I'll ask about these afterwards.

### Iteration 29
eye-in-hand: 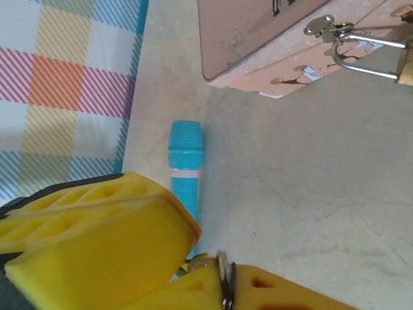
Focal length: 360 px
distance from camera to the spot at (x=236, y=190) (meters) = 0.407
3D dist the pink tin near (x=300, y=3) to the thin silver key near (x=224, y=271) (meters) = 0.205
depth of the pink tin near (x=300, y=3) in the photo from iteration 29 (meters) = 0.235
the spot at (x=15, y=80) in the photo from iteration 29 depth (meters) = 0.632

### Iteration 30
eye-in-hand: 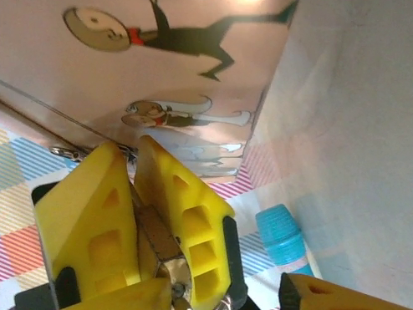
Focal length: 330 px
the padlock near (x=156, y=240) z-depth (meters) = 0.095
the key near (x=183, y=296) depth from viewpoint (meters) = 0.096
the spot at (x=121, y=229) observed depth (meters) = 0.097
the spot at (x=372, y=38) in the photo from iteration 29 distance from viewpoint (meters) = 0.245

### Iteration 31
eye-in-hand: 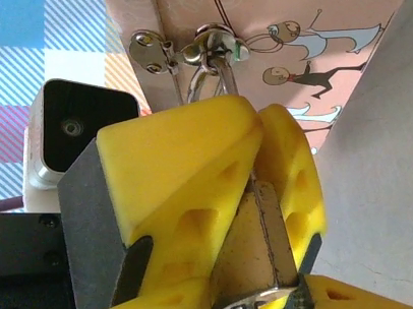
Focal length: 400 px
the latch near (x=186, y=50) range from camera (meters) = 0.128
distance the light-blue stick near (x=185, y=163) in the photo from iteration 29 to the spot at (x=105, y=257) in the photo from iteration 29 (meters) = 0.359
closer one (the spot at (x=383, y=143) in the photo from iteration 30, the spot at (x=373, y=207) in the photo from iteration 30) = spot at (x=383, y=143) in the photo from iteration 30

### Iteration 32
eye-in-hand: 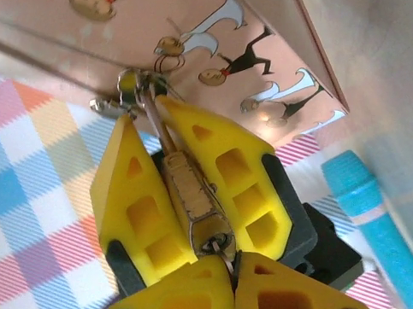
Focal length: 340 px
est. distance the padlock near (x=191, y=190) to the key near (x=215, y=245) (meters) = 0.016

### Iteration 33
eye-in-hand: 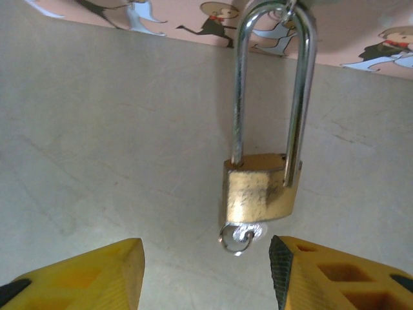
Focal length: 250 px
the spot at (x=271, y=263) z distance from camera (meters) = 0.092
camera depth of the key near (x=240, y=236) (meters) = 0.117
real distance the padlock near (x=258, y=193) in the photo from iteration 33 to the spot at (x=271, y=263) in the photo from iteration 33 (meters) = 0.025
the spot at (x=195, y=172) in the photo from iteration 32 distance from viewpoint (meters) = 0.097
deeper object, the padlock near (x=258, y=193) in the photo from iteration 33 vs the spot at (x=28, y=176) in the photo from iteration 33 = spot at (x=28, y=176) in the photo from iteration 33
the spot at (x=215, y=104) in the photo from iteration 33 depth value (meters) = 0.118
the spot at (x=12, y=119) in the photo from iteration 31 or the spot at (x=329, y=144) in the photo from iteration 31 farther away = spot at (x=12, y=119) in the photo from iteration 31
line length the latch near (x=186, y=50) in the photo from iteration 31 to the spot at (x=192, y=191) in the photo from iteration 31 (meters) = 0.059
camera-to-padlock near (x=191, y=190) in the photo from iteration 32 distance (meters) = 0.091
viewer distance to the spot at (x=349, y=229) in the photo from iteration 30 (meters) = 0.227
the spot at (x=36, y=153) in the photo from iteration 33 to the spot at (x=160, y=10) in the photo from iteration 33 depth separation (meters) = 0.036
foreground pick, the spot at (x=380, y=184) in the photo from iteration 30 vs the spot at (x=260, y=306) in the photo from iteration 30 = spot at (x=380, y=184) in the photo from iteration 30
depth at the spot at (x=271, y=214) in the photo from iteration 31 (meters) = 0.090
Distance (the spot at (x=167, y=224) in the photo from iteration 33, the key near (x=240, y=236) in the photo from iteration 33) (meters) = 0.035
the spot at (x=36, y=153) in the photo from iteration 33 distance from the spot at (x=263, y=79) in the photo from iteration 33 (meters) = 0.119
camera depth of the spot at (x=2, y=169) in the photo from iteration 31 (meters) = 0.639
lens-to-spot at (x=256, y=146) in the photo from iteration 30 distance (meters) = 0.453
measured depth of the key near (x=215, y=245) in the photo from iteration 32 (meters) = 0.089
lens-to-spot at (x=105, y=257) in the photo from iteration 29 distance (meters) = 0.083
